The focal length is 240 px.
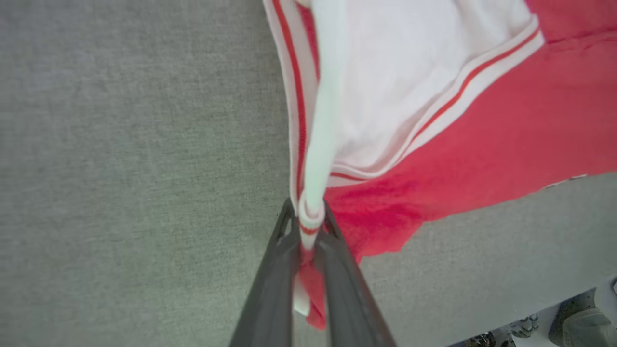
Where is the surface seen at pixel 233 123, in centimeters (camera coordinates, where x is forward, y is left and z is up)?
(10.8, 3.4, 1.9)

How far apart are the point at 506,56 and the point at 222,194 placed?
0.517 ft

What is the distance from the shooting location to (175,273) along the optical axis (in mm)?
118

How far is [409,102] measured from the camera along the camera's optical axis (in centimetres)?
11.2

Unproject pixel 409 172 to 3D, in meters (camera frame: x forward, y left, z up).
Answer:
(0.118, -0.050, -0.003)

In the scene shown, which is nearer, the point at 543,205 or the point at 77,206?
the point at 77,206

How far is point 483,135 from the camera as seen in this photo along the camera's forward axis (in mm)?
123

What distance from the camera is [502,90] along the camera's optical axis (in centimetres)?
12.1

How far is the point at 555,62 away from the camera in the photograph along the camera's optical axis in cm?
12.5

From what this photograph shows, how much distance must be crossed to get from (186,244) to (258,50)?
9.8 centimetres

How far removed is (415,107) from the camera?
0.113 meters

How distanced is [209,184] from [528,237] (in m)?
0.197

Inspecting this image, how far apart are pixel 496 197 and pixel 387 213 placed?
7.0 cm

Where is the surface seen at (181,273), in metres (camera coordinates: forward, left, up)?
(0.119, 0.065, -0.055)

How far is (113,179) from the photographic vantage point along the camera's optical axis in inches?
4.13

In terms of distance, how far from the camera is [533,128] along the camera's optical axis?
0.127m

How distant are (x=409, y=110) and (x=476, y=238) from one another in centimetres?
9.4

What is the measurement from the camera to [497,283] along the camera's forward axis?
6.23 inches

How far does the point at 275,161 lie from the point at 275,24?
2.33 inches
